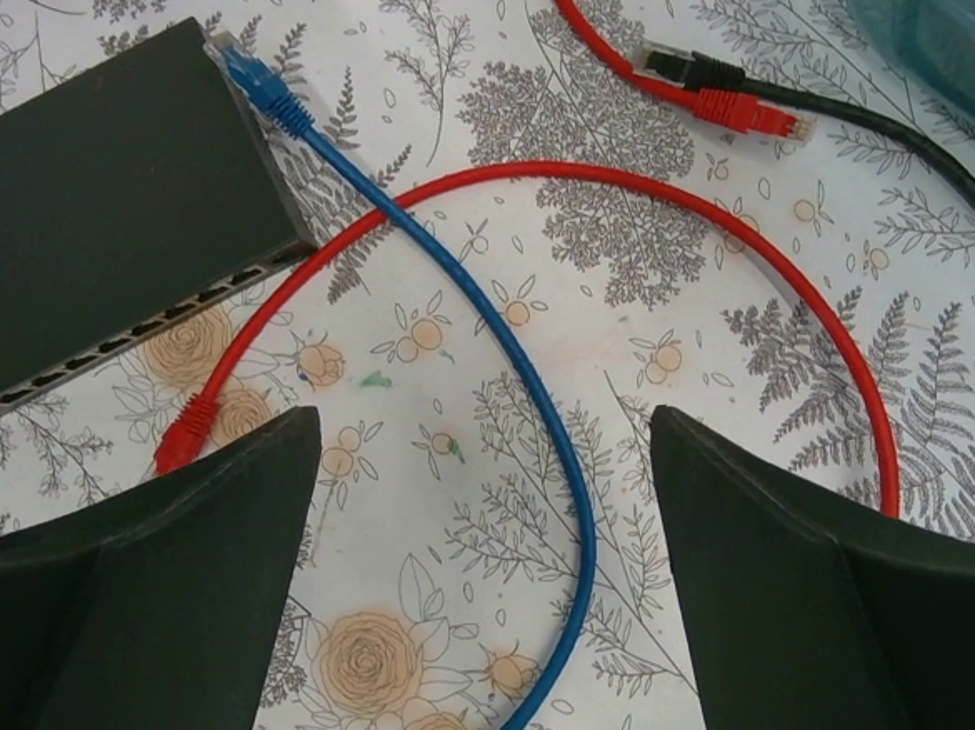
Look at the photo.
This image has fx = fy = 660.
- which way from the matte black switch box at pixel <127, 200> are the jaws in the image, right or left?
= right
- Answer up or down. In the frame, which way is the red connector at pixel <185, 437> from the matte black switch box at pixel <127, 200>?
= down
- What direction should the gripper shift laterally to get closer to the red connector?
= left
